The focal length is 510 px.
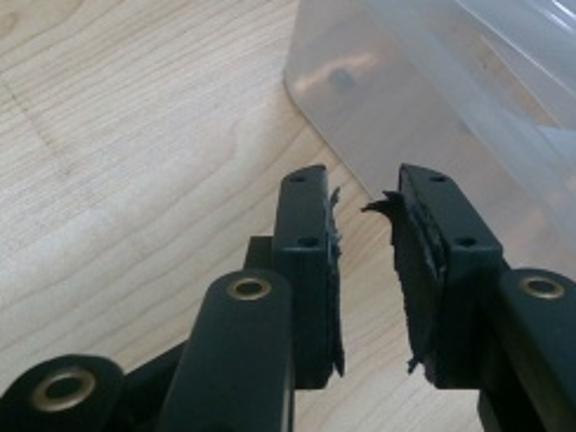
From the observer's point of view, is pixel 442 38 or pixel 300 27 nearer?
pixel 442 38

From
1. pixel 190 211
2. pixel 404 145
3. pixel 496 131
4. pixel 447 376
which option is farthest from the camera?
pixel 190 211

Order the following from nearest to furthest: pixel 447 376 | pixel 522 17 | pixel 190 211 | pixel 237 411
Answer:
pixel 237 411 < pixel 447 376 < pixel 190 211 < pixel 522 17

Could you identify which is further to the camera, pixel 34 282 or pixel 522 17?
pixel 522 17

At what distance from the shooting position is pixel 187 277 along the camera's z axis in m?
0.21

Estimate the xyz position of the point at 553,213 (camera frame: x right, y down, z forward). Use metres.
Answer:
(0.073, -0.001, 0.135)

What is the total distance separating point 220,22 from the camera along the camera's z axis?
0.25 m

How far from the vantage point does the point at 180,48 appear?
0.798 ft

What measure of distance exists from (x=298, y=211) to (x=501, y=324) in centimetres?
4.1

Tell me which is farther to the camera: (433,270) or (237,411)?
(433,270)

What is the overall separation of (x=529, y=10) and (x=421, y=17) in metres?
0.18

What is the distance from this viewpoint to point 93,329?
202 mm

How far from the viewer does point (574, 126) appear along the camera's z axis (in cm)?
26.3

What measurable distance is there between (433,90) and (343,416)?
0.426ft

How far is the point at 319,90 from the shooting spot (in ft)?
0.72

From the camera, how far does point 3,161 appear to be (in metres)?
0.22

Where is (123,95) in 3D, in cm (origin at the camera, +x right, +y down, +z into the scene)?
(-7.2, -5.3, 23.3)

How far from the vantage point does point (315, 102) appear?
0.745 ft

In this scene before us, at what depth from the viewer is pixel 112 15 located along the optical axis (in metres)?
0.24

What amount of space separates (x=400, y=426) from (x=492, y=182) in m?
0.11

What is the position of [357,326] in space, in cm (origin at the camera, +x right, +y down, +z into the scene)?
(3.0, 4.7, 21.5)

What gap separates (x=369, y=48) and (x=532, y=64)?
0.473 feet

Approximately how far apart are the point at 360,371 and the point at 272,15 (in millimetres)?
174
